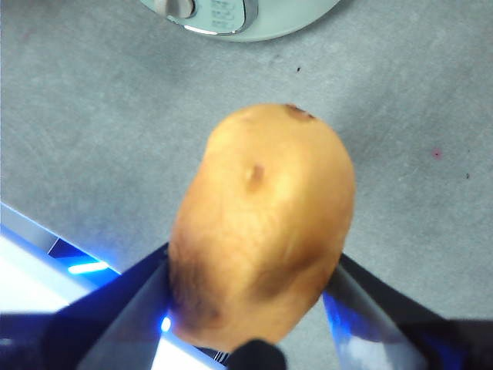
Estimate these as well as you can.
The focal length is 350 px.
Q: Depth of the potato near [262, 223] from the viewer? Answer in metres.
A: 0.083 m
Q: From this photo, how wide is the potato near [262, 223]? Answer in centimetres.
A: 4.9 cm
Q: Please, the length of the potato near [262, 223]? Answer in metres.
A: 0.074 m
